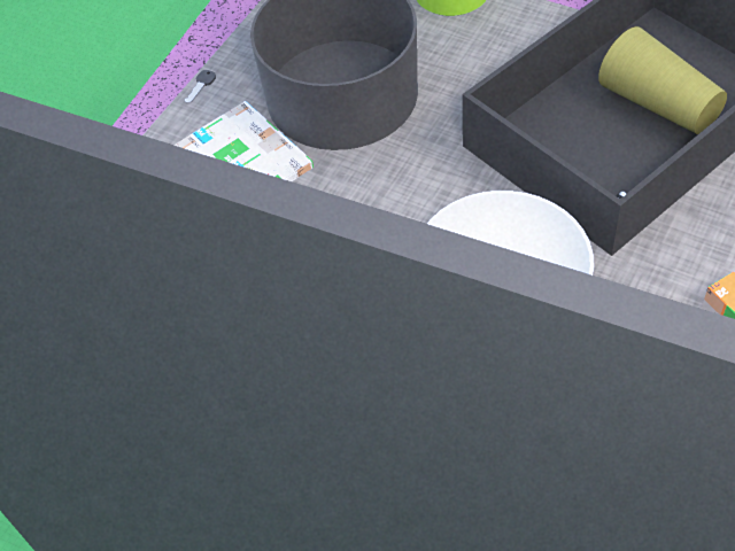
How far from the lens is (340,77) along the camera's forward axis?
1.191 metres

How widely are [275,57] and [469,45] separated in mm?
216

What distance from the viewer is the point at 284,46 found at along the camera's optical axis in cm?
119.3

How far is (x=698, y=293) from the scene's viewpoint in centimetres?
99.6

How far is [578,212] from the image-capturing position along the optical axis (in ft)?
3.374

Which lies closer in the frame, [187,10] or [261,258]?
[261,258]

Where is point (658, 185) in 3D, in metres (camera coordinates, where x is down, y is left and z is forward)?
(-0.083, -0.268, 1.001)

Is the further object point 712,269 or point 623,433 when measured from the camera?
point 712,269

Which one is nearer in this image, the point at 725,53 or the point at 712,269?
the point at 712,269

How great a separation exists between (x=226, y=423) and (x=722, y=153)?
61.0 cm

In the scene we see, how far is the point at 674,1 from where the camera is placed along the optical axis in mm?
1190

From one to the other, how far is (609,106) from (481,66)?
14.8 centimetres

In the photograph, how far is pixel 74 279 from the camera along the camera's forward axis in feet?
2.074

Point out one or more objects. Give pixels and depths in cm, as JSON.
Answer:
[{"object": "cup", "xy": [660, 82], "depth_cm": 107.4}, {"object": "key", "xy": [201, 82], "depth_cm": 120.4}, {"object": "pot", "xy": [334, 57], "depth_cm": 121.0}]

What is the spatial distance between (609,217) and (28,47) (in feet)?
5.185

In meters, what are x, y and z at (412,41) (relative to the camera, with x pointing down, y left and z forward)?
(-0.233, -0.045, 1.085)

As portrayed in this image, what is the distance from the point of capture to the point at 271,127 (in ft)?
3.762

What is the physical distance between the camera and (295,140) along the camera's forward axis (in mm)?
1144
